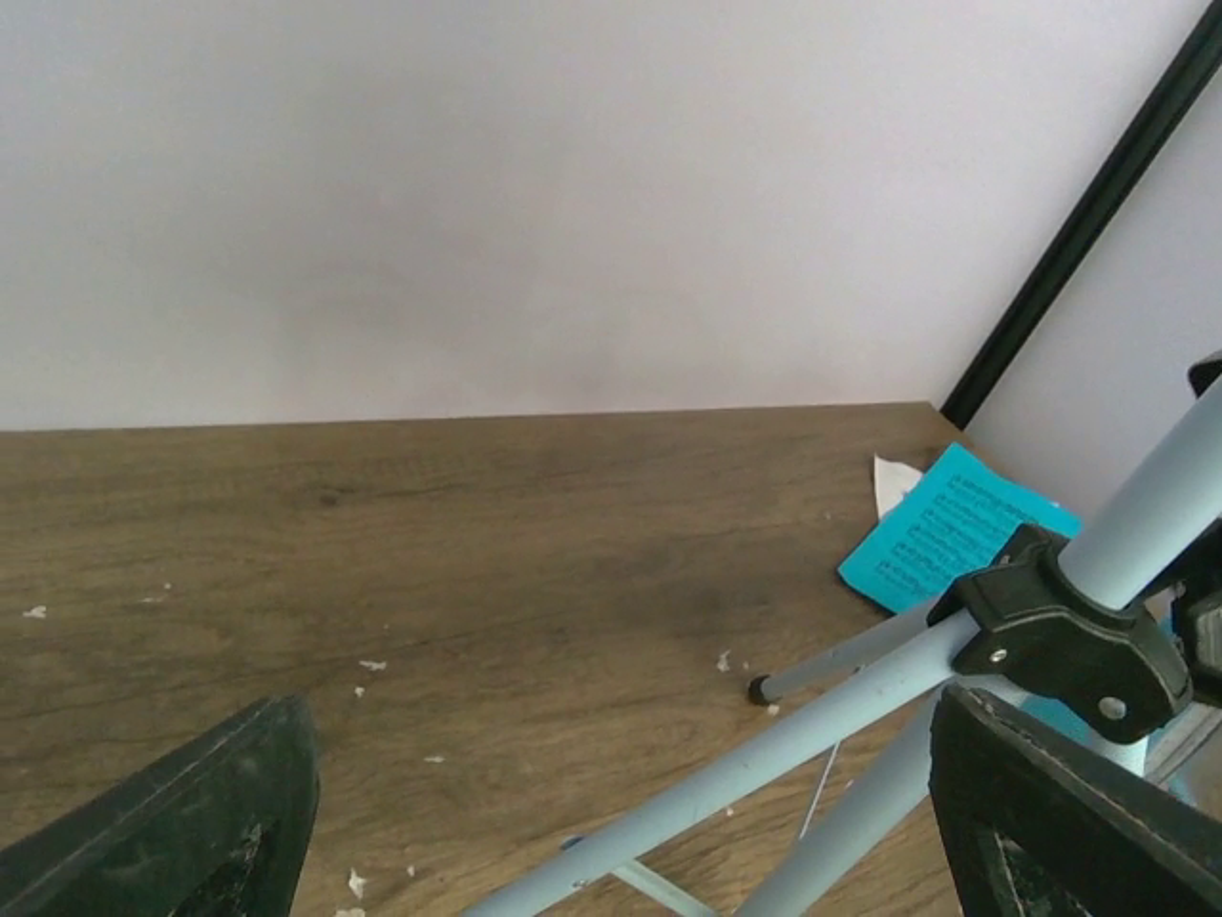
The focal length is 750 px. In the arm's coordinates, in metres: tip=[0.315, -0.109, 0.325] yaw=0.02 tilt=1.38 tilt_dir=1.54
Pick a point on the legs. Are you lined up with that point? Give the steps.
Legs: at (802, 736)
Going straight down, the gripper lands: below the picture
Gap right in the picture: about 0.077 m
Gap up in the picture: about 0.069 m
Picture right, in the arm's axes = (cos(yaw), sin(yaw)) = (cos(0.02), sin(0.02)) = (1.000, 0.020)
Picture up, in the arm's axes = (-sin(yaw), cos(yaw)) = (-0.020, 1.000)
Move = gap right * picture right + gap up * picture up = 0.077 * (1.000, 0.020) + 0.069 * (-0.020, 1.000) = (0.076, 0.071) m
Goal = tip + move = (0.315, -0.109) + (0.076, 0.071) = (0.391, -0.038) m
Distance to move = sqrt(0.076^2 + 0.071^2) = 0.104 m
Lined up (within 0.02 m)? 0.104 >= 0.02, so no
